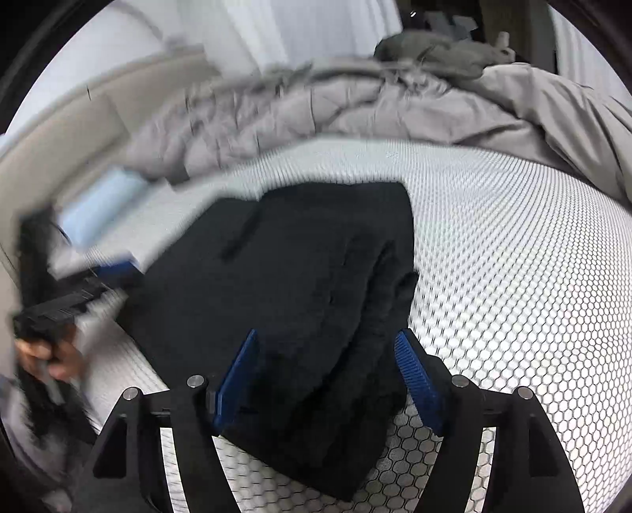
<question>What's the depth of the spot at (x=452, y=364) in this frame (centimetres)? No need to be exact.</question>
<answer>approx. 15 cm</answer>
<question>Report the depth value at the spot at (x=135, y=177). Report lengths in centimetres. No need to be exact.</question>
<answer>approx. 67 cm</answer>
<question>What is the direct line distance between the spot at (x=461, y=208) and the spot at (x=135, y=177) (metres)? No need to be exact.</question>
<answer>approx. 1.01 m</answer>
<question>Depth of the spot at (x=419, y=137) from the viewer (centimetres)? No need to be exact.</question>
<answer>approx. 42 cm</answer>
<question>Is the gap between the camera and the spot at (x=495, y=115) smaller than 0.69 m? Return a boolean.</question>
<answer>true</answer>
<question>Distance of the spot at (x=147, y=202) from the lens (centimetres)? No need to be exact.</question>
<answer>approx. 59 cm</answer>
